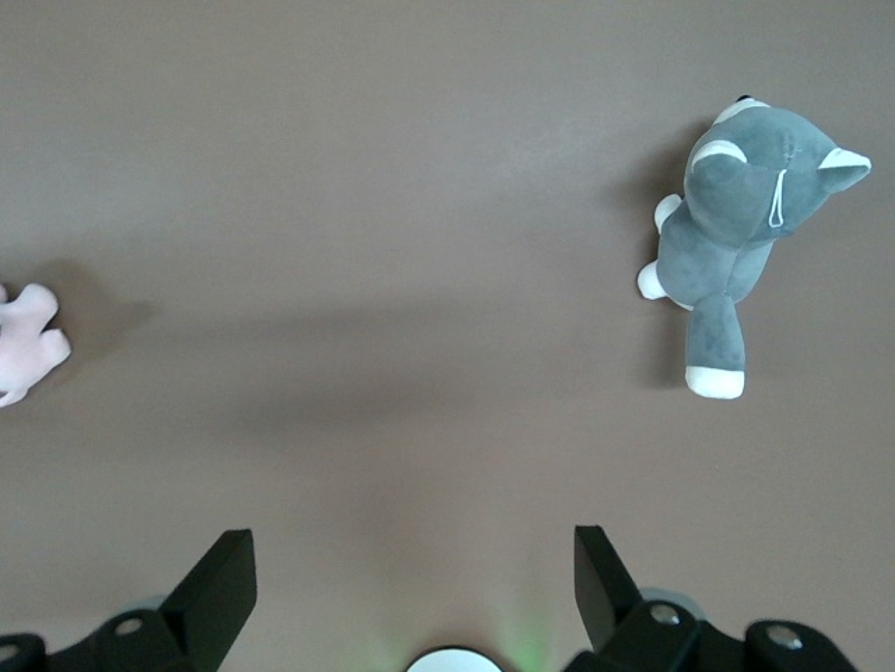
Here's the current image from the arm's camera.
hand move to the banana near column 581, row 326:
no banana in this image
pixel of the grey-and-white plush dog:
column 734, row 231
